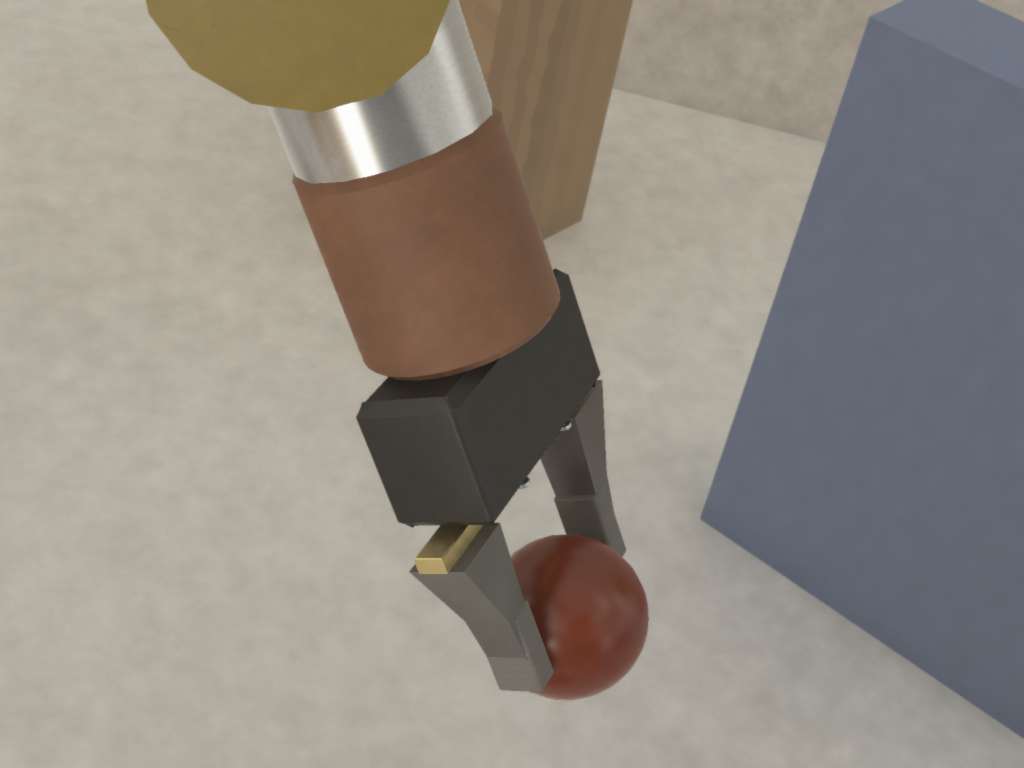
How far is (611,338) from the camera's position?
2908 mm

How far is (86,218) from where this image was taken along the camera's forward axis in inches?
115.10

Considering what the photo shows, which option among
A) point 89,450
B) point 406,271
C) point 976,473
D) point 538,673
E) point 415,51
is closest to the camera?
point 415,51

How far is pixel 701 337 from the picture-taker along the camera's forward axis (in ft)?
9.713

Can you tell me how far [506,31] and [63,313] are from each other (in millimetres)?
915

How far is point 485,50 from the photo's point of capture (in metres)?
2.646

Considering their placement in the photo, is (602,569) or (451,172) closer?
(451,172)

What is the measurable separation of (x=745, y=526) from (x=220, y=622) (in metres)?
0.852

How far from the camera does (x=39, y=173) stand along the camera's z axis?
9.892 feet

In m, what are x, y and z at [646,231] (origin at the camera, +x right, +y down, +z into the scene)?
(0.283, -0.321, 3.228)

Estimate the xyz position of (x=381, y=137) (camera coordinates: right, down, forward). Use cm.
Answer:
(-3.6, -6.8, 42.4)

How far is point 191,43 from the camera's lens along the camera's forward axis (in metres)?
0.405

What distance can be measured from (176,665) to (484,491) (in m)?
1.773

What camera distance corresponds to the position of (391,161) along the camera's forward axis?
427mm

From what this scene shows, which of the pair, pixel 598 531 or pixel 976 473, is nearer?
pixel 598 531

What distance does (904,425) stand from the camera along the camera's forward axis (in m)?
2.204

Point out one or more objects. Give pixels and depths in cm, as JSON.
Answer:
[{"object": "ball", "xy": [583, 612], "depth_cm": 50.3}]

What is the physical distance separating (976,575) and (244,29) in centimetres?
200.3
